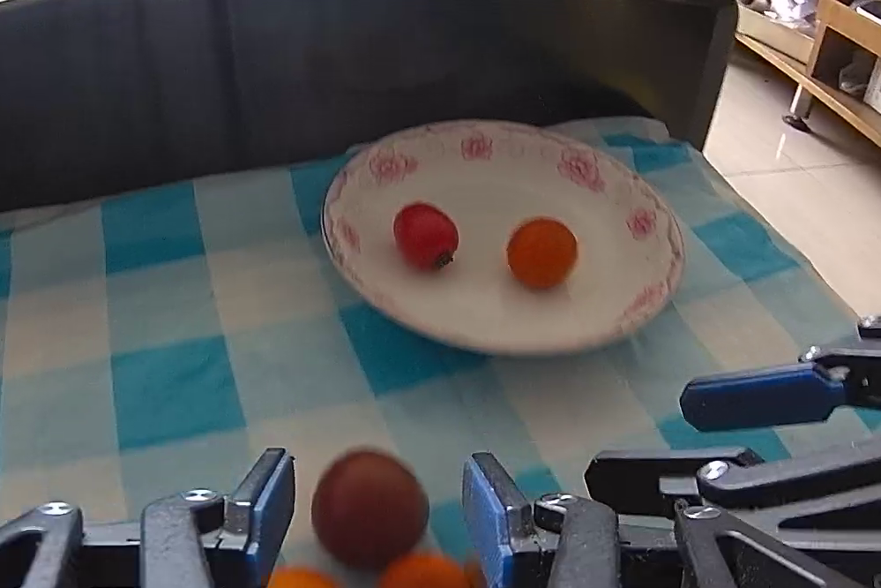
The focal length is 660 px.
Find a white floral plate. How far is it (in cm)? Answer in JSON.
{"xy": [494, 176], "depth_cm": 36.4}
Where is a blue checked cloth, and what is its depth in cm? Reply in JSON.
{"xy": [111, 355], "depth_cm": 28.0}
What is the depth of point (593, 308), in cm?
29.7
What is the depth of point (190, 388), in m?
0.270
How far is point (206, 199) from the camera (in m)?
0.350
